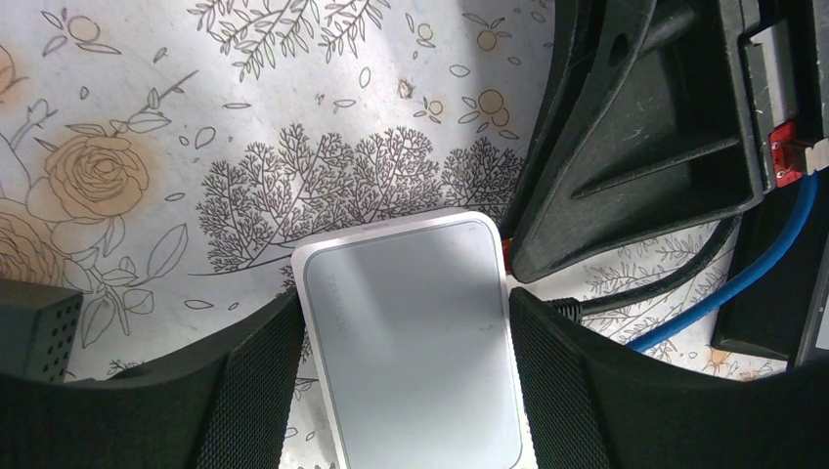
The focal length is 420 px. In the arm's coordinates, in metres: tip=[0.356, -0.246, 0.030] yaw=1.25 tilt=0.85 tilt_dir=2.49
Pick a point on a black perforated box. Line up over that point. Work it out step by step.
Black perforated box: pixel (38, 307)
Where the gripper would land: (410, 291)
Offset right in the picture: about -0.102 m
Offset up in the picture: about 0.005 m (measured parallel to the ground, though from here the point appears below the landing spot)
Picture right, in the arm's axes = (cos(yaw), sin(yaw)) = (cos(1.25), sin(1.25)) = (0.315, 0.949)
Picture up, in the arm's axes = (-sin(yaw), cos(yaw)) = (-0.949, 0.315)
Move = offset right * picture right + offset up * picture up = -0.102 * (0.315, 0.949) + 0.005 * (-0.949, 0.315) = (-0.037, -0.095) m
Goal = tip + move = (0.356, -0.246) + (-0.037, -0.095) = (0.319, -0.341) m
Distance to move = sqrt((-0.037)^2 + (-0.095)^2) = 0.102 m
Lined up before the move (within 0.02 m)? 0.102 >= 0.02, so no
